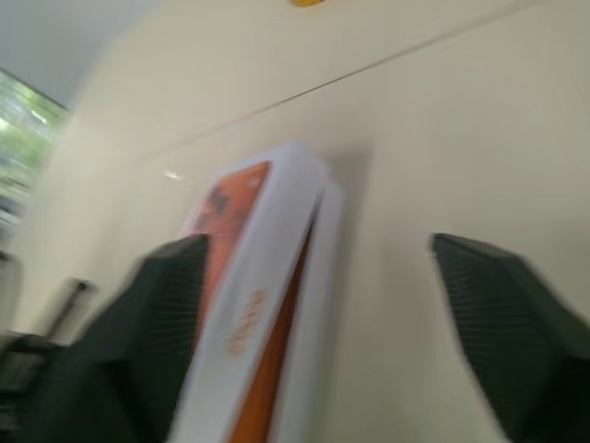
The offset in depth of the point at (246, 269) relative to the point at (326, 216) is -3.0 cm.
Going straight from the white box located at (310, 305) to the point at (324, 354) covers 2.6 cm.
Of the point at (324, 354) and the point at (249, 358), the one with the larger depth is the point at (324, 354).
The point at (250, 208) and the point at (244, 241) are 2.0 cm apart.
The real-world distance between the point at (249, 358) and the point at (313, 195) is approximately 8.2 cm.
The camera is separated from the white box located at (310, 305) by 16.8 cm.
